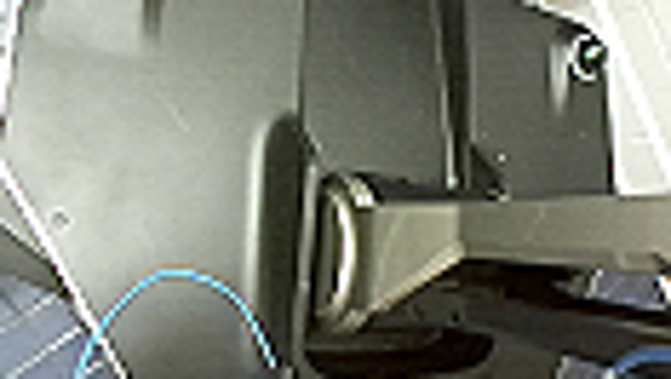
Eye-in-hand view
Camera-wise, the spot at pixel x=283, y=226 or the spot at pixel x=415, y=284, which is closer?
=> the spot at pixel x=415, y=284
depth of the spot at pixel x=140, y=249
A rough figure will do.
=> 39cm
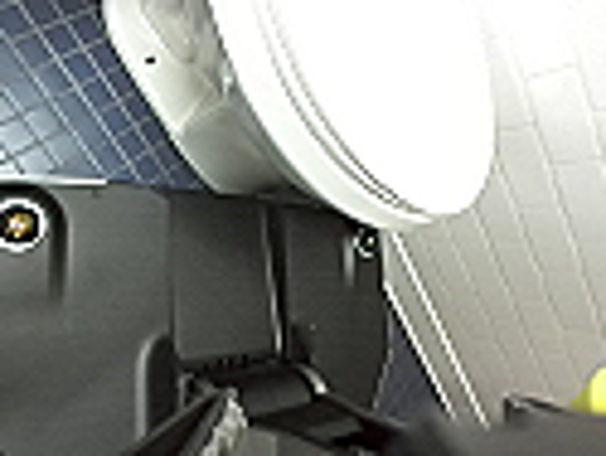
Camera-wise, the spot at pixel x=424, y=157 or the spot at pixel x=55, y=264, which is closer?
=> the spot at pixel x=55, y=264
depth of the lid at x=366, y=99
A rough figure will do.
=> 53cm
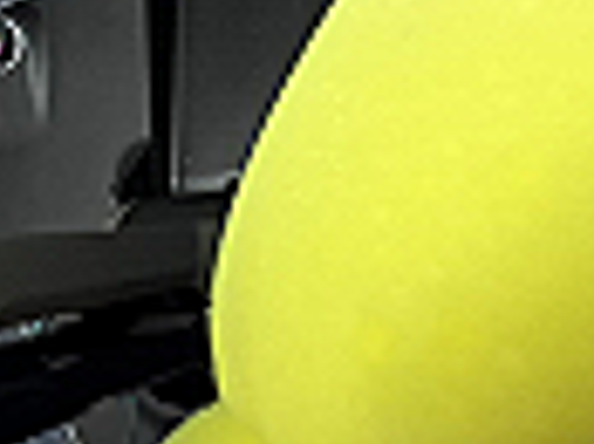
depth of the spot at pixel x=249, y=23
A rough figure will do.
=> 53cm
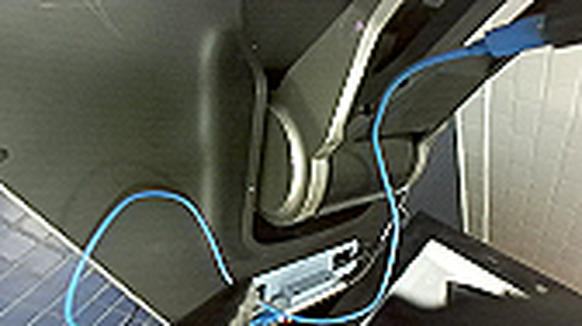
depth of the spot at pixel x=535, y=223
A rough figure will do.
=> 137cm
